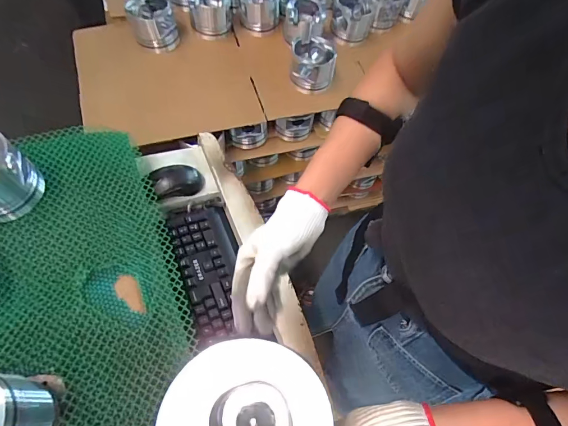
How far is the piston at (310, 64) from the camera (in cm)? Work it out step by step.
Opposite edges: (313, 37), (313, 93)
True size ≈ 14.3 cm
Size in pixels = 93 − 37 = 56 px
Focal length ≈ 380 px
Depth = focal length × true size / size in pixels = 380 × 14.3 / 56 = 97.0 cm
